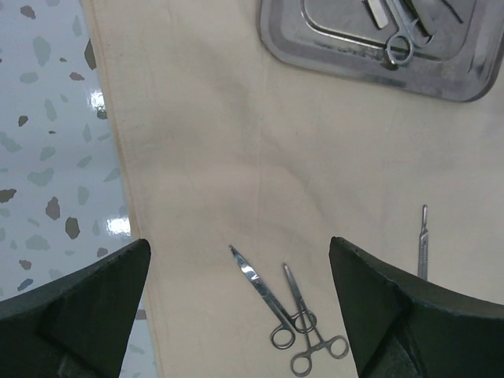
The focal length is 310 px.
Compute the distance between the fingertips and the cloth wrap at <197, 157>. (Unit: mm) Return JSON.
Answer:
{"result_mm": 153}
